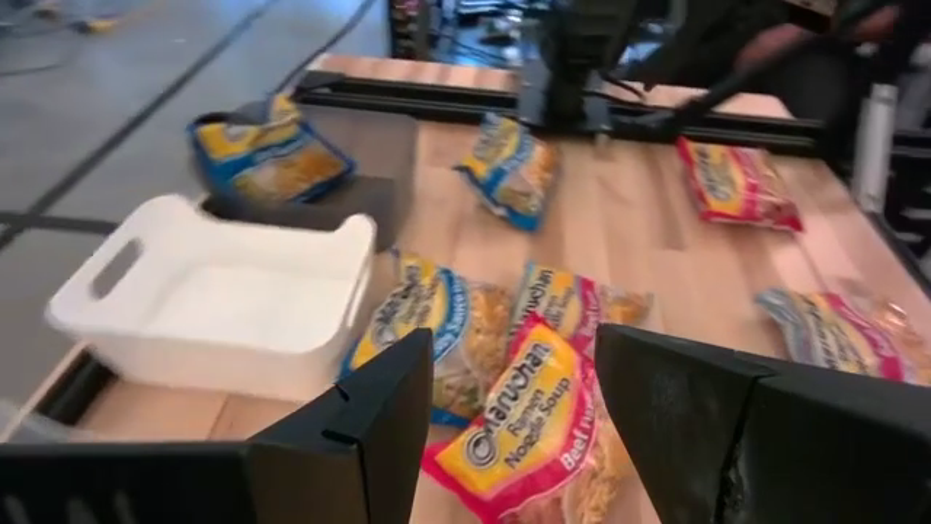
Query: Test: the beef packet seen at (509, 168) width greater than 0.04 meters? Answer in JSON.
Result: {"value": true}
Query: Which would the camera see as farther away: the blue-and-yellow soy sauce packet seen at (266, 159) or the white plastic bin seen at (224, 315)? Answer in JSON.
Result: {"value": "blue-and-yellow soy sauce packet"}
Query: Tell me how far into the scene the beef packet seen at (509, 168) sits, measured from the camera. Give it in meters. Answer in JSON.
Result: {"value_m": 0.513}
